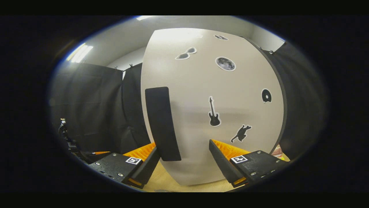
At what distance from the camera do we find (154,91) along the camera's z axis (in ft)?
0.367

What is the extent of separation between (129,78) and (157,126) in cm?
68.2

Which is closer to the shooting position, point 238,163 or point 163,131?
point 238,163

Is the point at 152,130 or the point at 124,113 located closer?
the point at 152,130

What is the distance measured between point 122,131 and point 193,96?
0.661m

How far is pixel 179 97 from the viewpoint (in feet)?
0.517

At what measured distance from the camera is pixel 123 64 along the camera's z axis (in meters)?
0.823

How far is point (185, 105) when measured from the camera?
0.157m

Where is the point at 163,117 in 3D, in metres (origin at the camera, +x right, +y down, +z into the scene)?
(-0.029, 0.011, 0.118)

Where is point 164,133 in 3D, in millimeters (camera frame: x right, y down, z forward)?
(-29, 36, 119)

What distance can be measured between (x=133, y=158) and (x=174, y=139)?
0.227ft

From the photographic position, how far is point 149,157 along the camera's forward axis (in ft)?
0.278

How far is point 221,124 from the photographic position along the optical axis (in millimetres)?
154

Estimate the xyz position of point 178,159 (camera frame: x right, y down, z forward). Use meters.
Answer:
(-0.010, 0.093, 0.126)

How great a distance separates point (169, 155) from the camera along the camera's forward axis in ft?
0.406

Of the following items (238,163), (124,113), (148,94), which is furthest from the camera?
(124,113)

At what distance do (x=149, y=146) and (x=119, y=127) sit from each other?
59.9 centimetres

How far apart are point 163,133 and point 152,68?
0.508 feet

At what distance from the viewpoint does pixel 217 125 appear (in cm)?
15.5

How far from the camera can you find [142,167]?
6.1 centimetres

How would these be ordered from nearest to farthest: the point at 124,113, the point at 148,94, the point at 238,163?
1. the point at 238,163
2. the point at 148,94
3. the point at 124,113

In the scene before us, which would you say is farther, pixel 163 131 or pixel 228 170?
pixel 163 131
